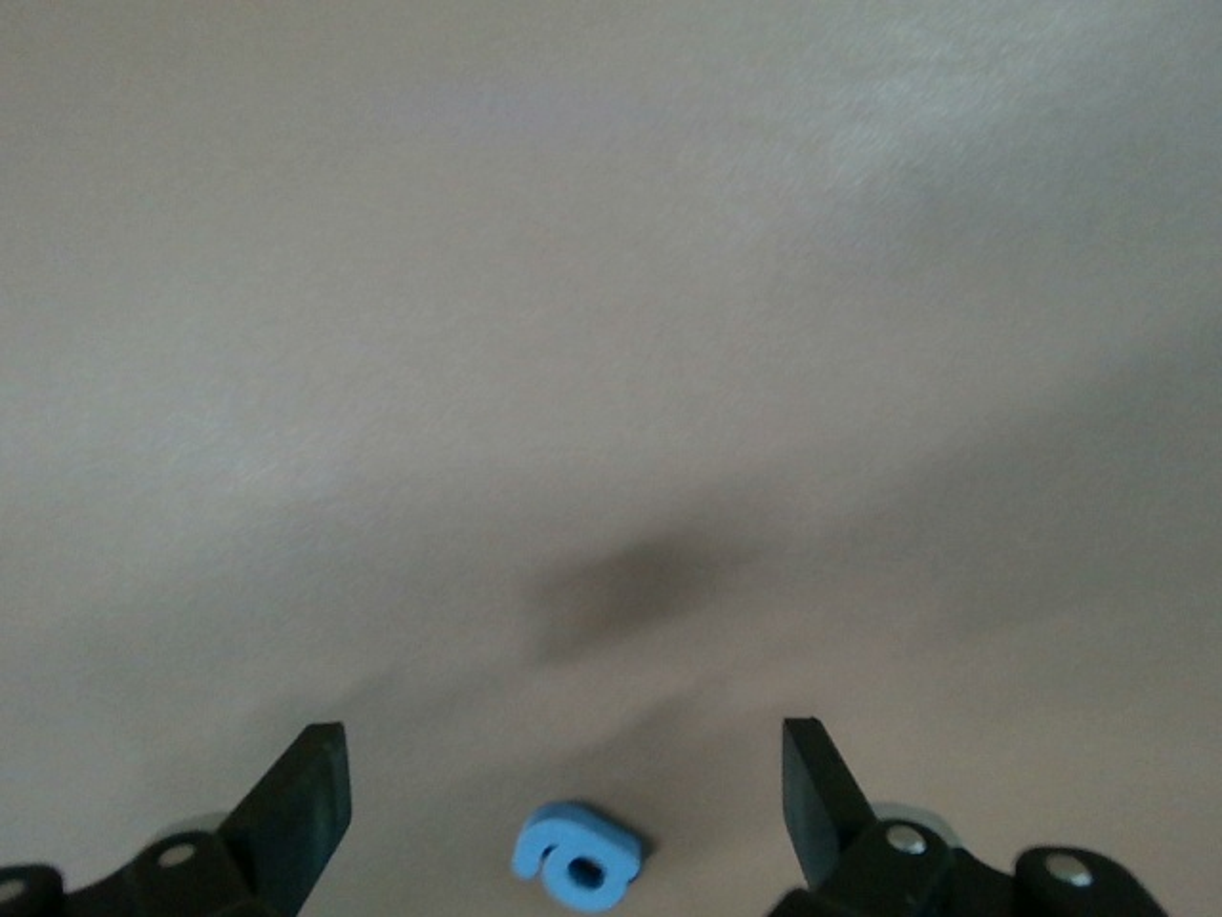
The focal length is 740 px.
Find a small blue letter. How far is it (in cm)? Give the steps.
Position in the image: (587, 858)
Edge pixels: (523, 827), (626, 885)
Apparent span = √((626 − 523)² + (885 − 827)²) = 118 px
Actual span ≈ 3.3 cm
Depth = focal length × actual span / apparent span = 740 × 3.3 / 118 = 20.7 cm
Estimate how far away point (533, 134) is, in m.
0.184
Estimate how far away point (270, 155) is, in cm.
18.9
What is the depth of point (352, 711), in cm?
21.1
